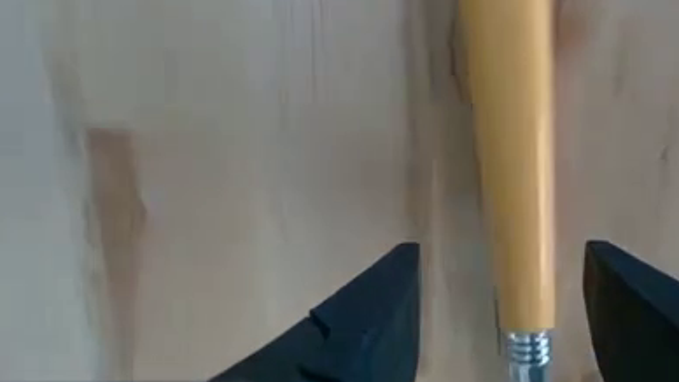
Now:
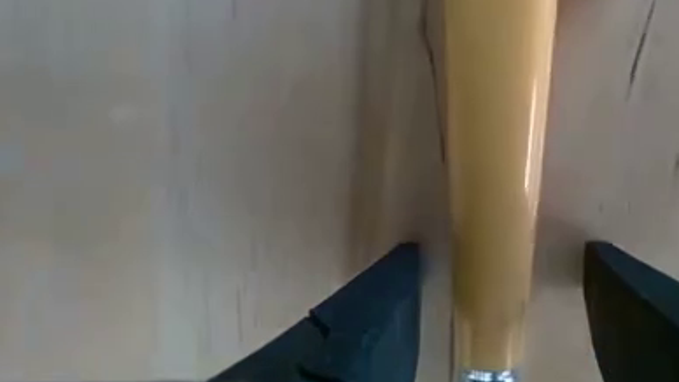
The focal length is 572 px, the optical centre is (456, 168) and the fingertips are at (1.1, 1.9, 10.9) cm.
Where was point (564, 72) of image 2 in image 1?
[566, 97]
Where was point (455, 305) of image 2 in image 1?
[497, 282]
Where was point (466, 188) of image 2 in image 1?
[495, 205]
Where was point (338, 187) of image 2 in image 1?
[397, 202]
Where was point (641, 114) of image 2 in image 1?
[629, 121]
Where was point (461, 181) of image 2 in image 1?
[491, 200]
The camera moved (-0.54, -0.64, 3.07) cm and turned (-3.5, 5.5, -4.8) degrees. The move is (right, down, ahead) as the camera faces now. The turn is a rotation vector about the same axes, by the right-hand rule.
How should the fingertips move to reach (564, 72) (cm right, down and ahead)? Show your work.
Same point in image 1: (566, 97)
Lens distortion: small
With the camera's turn undone = (566, 97) rotated by (3.5, -5.5, 4.8) degrees = (518, 70)
Parallax in x = 518 − 564 = -46 px
Pixels from centre = 518 − 456 = 62 px
Depth = (focal length × move right − pixels from centre × move ahead) ÷ parallax = (572 × (-0.54) − 62 × 3.07) ÷ (-46) = (-308.88 − 190.34) ÷ (-46) = -499.22 ÷ (-46) = 10.9 cm
Right of the camera = (x − centre x) × depth ÷ focal length = (564 − 456) × 10.9 ÷ 572 = 2.1 cm
Down from the camera = (y − centre y) × depth ÷ focal length = (72 − 168) × 10.9 ÷ 572 = -1.8 cm
Offset = (right, down, depth) − fingertips = (2.1, -1.8, 10.9) − (1.1, 1.9, 10.9) = (1.0, -3.7, 0.0) cm
If I closed now, would that point be between the fingertips? no
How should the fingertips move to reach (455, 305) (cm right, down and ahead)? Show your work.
Same point in image 1: (497, 282)
Lens distortion: small
With the camera's turn undone = (497, 282) rotated by (3.5, -5.5, 4.8) degrees = (434, 247)
Parallax in y = 247 − 305 = -58 px
Pixels from centre = 247 − 168 = 79 px
Depth = (focal length × move down − pixels from centre × move ahead) ÷ parallax = (572 × (-0.64) − 79 × 3.07) ÷ (-58) = (-366.08 − 242.53) ÷ (-58) = -608.61 ÷ (-58) = 10.5 cm
Right of the camera = (x − centre x) × depth ÷ focal length = (455 − 456) × 10.5 ÷ 572 = 0.0 cm
Down from the camera = (y − centre y) × depth ÷ focal length = (305 − 168) × 10.5 ÷ 572 = 2.5 cm
Offset = (right, down, depth) − fingertips = (0.0, 2.5, 10.5) − (1.1, 1.9, 10.9) = (-1.1, 0.6, -0.4) cm
If I closed now, would that point be between the fingertips? yes
